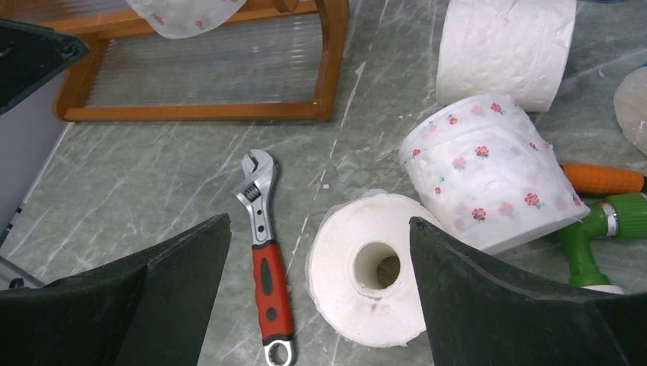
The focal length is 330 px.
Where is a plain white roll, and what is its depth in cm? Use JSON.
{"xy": [370, 270], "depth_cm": 27.0}
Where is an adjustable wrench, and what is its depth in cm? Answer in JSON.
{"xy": [262, 229], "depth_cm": 39.4}
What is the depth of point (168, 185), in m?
0.472
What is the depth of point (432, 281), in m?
0.113
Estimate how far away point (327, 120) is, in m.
0.416
